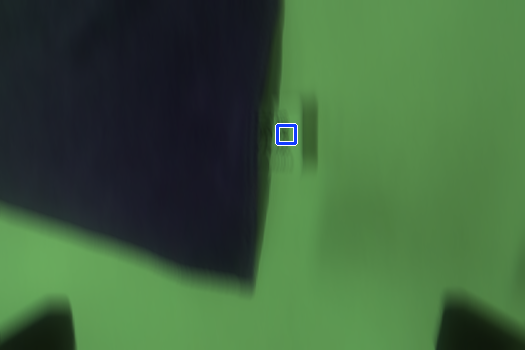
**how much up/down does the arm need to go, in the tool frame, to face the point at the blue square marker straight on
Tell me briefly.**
Around 3.8cm up, I think.

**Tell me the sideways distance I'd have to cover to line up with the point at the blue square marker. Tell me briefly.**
It's 1.3cm to the right.

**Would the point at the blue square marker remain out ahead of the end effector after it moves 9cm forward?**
nope

